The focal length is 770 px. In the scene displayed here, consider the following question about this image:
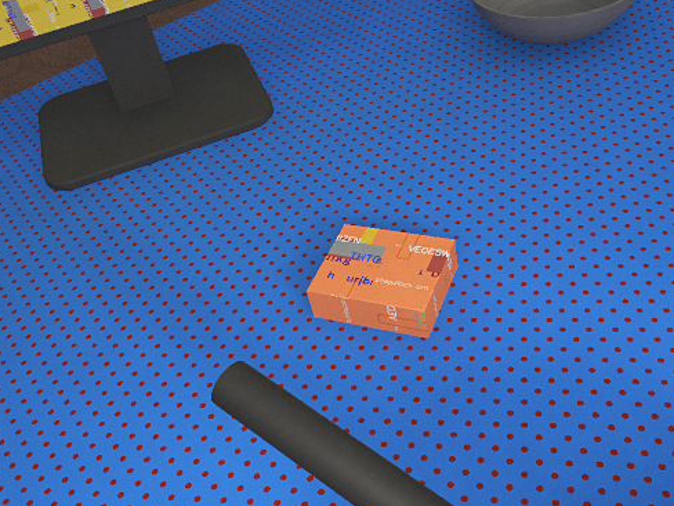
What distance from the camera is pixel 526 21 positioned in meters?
0.685

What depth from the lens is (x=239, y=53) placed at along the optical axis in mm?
817

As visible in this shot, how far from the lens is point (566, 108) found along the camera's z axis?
65.9cm

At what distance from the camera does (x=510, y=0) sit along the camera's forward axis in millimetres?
791

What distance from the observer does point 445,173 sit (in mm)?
625

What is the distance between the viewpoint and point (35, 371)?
0.547 m

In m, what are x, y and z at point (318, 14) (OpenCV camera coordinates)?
(-0.020, -0.267, 0.872)

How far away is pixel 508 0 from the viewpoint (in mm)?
791

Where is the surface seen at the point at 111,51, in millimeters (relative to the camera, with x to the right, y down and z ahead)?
(-209, -186, 730)

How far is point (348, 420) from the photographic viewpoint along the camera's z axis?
0.467 meters

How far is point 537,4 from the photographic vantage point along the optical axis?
790 mm
